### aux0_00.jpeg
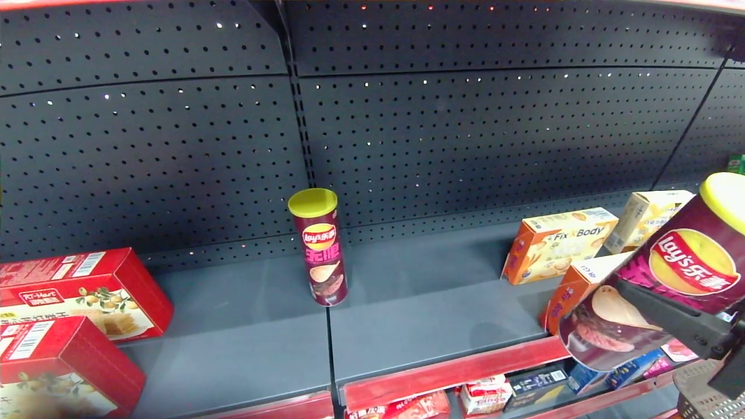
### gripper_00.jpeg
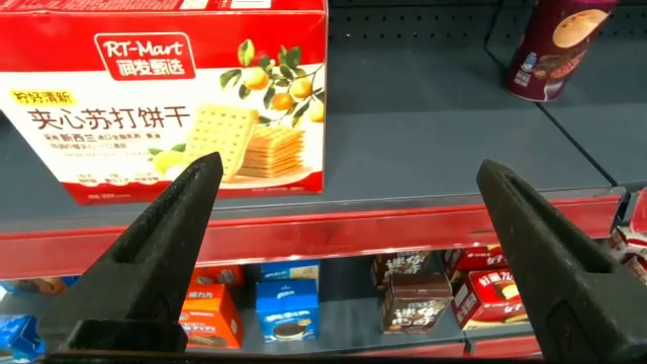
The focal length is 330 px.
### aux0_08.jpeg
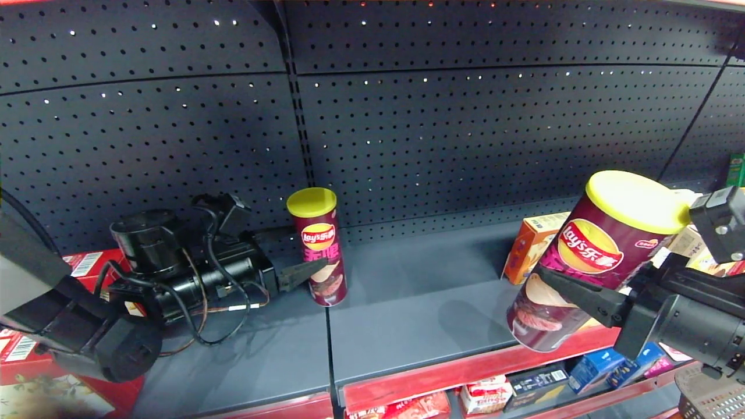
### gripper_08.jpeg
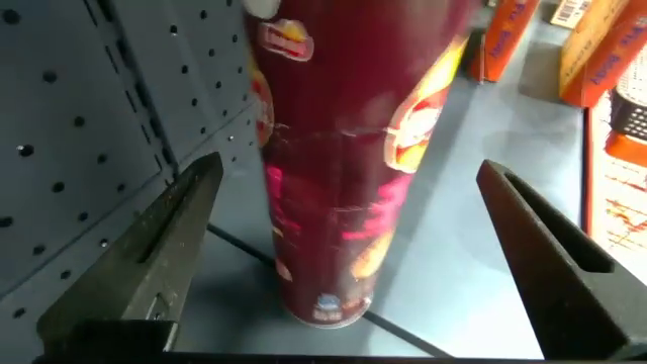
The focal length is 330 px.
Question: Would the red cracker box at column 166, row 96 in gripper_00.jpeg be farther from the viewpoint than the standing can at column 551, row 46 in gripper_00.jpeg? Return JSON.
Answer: {"answer": false}

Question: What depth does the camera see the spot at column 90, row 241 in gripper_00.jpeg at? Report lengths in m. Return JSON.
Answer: {"answer_m": 0.250}

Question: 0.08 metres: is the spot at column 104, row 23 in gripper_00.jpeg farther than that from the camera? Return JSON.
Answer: {"answer": true}

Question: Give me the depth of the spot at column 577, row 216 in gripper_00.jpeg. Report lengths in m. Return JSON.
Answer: {"answer_m": 0.290}

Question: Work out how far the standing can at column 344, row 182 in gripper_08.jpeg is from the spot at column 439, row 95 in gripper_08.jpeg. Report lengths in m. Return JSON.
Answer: {"answer_m": 0.038}

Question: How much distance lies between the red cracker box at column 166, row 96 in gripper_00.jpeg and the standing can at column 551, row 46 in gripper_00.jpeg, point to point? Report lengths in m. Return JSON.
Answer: {"answer_m": 0.374}

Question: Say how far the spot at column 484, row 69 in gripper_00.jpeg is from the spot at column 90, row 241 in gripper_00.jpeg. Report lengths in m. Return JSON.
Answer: {"answer_m": 0.473}

